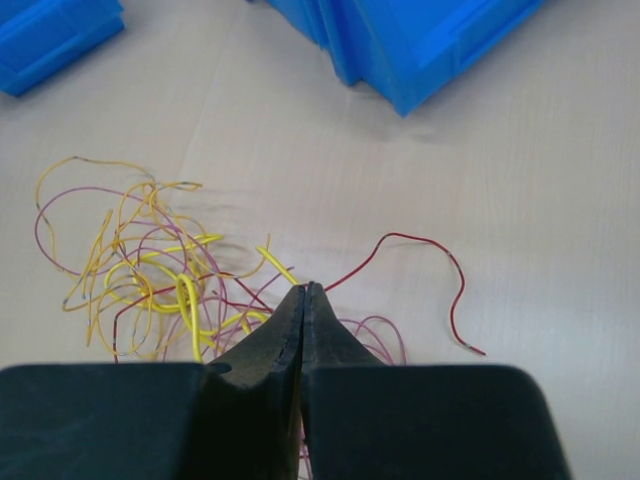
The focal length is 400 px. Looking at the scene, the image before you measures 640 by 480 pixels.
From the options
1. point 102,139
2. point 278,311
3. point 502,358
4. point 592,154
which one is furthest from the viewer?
point 102,139

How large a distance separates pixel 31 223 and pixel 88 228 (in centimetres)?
5.8

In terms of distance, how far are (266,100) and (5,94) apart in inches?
10.84

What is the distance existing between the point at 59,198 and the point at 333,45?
0.25 meters

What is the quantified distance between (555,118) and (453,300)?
13.0 cm

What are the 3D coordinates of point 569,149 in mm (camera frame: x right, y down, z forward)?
(148, -53, 233)

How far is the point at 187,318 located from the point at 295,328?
173mm

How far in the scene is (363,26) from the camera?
216mm

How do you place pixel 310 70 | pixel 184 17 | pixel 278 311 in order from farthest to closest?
1. pixel 184 17
2. pixel 310 70
3. pixel 278 311

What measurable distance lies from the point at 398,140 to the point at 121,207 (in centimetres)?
20.9

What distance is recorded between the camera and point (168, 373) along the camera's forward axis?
0.111 feet

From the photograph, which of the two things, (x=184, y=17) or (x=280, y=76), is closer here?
(x=280, y=76)

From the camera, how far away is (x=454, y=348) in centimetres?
21.4

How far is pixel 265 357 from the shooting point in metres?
0.08

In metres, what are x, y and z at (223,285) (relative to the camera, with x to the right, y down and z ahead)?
(-0.063, 0.030, 0.259)

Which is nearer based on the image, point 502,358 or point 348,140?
point 502,358

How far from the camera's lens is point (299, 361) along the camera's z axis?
0.09 metres

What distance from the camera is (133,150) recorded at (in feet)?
1.04

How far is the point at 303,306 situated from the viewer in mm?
120

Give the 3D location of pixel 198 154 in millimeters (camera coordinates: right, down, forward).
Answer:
(-92, -64, 299)

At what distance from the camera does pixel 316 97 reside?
29.0cm

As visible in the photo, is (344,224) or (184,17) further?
(184,17)

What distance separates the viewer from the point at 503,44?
26.6 cm
